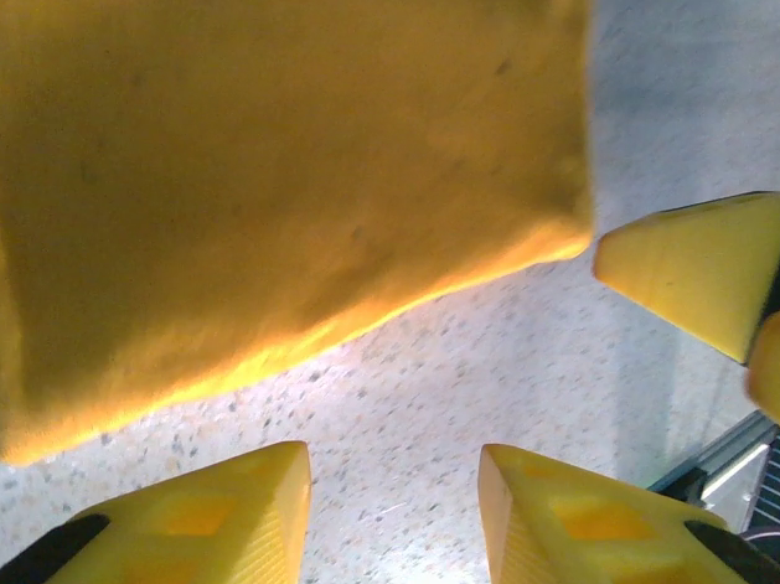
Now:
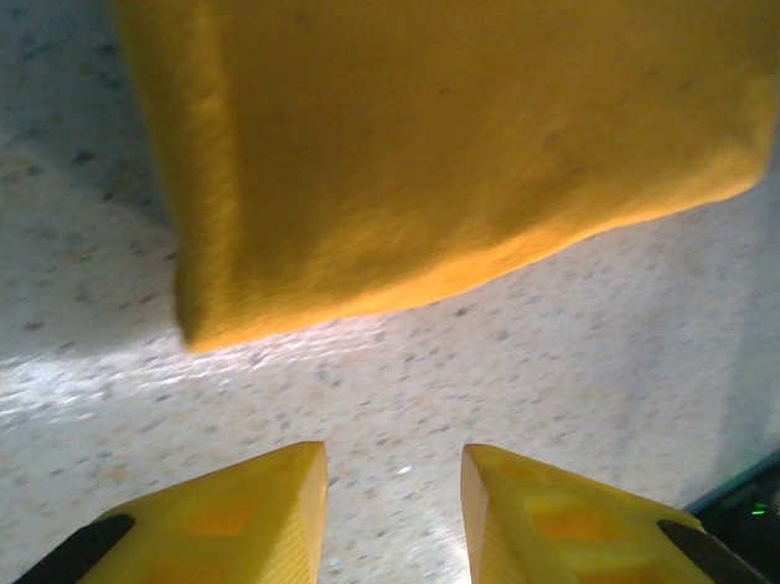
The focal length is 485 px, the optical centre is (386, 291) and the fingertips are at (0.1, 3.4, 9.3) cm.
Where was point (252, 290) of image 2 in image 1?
[49, 402]
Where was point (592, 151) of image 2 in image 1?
[400, 238]
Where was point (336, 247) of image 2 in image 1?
[133, 354]
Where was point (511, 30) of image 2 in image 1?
[305, 149]
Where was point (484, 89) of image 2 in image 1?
[281, 202]
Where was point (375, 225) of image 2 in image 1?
[172, 330]
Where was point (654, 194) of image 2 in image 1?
[471, 266]
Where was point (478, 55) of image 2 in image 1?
[272, 175]
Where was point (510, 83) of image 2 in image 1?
[308, 193]
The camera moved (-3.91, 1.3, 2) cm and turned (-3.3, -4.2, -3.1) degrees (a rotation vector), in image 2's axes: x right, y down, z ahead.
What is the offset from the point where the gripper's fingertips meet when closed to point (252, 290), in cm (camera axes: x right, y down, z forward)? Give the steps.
Match in image 1: (49, 402)
Lens distortion: small
With the camera's turn undone = (49, 402) rotated by (3.3, 4.2, 3.1) degrees = (98, 352)
Parallax in x = 98 - 252 = -154 px
Pixels from centre = 98 - 386 = -288 px
Depth = (focal length * move right - pixels from centre * move ahead) / parallax = (485 * (-3.91) - (-288) * 2) / (-154) = (-1896.35 - (-576)) / (-154) = -1320.35 / (-154) = 8.6 cm
Right of the camera = (x - centre x) * depth / focal length = (252 - 386) * 8.6 / 485 = -2.4 cm
Down from the camera = (y - centre y) * depth / focal length = (290 - 291) * 8.6 / 485 = 0.0 cm
From the fingertips = (right, down, depth) - fingertips = (-2.4, 0.0, 8.6) - (0.1, 3.4, 9.3) = (-2.5, -3.4, -0.7) cm
If I closed now, would that point be between the fingertips? no
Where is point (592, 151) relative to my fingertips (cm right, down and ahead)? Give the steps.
Match in image 1: (400, 238)
Lens distortion: small
With the camera's turn undone = (400, 238) rotated by (3.3, 4.2, 3.1) degrees = (440, 211)
Parallax in x = 440 - 592 = -152 px
Pixels from centre = 440 - 386 = 54 px
Depth = (focal length * move right - pixels from centre * move ahead) / parallax = (485 * (-3.91) - 54 * 2) / (-152) = (-1896.35 - 108) / (-152) = -2004.35 / (-152) = 13.2 cm
Right of the camera = (x - centre x) * depth / focal length = (592 - 386) * 13.2 / 485 = 5.6 cm
Down from the camera = (y - centre y) * depth / focal length = (151 - 291) * 13.2 / 485 = -3.8 cm
From the fingertips = (right, down, depth) - fingertips = (5.6, -3.8, 13.2) - (0.1, 3.4, 9.3) = (5.5, -7.2, 3.9) cm
If I closed now, would that point be between the fingertips? no
